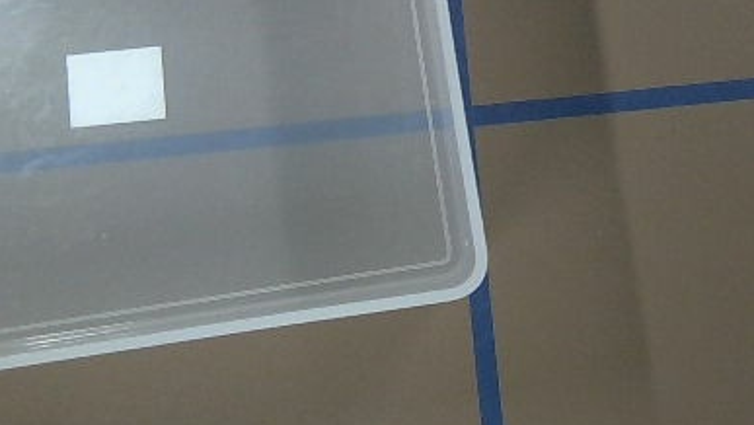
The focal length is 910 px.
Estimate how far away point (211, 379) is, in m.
0.42
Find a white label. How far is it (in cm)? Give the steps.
Location: (115, 86)
Opposite edges: (69, 92), (162, 82)
Size in the image = sqrt((162 - 69)^2 + (92 - 82)^2) = 94 px
Physical size: about 4.5 cm
Distance from the camera = focal length * physical size / size in the image = 910 * 4.5 / 94 = 43.6 cm
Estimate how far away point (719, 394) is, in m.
0.42
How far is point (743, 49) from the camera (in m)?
0.44
